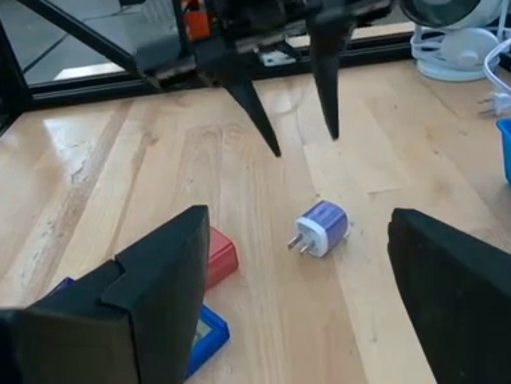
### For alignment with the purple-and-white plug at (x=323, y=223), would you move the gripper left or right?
right

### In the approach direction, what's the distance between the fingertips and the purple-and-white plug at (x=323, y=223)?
0.195 m

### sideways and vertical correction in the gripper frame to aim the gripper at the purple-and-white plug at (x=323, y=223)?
right: 0.042 m, then down: 0.118 m

